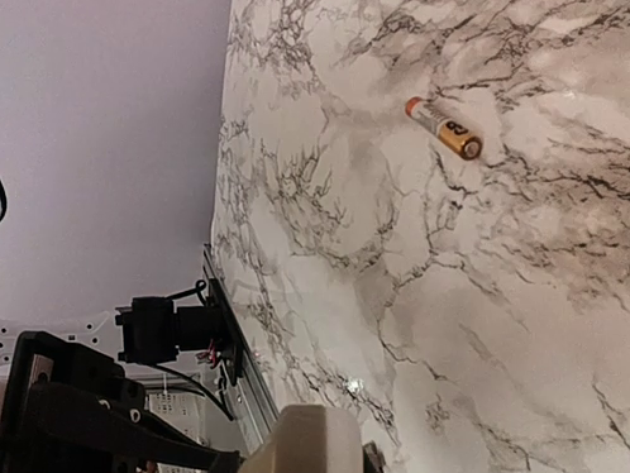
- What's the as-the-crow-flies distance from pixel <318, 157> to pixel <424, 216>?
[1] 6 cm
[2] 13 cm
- [2] 13 cm
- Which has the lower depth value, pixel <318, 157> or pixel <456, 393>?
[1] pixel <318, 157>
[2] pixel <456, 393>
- [2] pixel <456, 393>
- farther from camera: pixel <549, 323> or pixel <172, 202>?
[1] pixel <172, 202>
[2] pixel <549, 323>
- [1] pixel <172, 202>
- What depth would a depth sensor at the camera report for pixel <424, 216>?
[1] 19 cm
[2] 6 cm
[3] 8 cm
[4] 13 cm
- [1] 19 cm
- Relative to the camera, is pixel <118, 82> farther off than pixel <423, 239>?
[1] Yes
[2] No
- [1] Yes
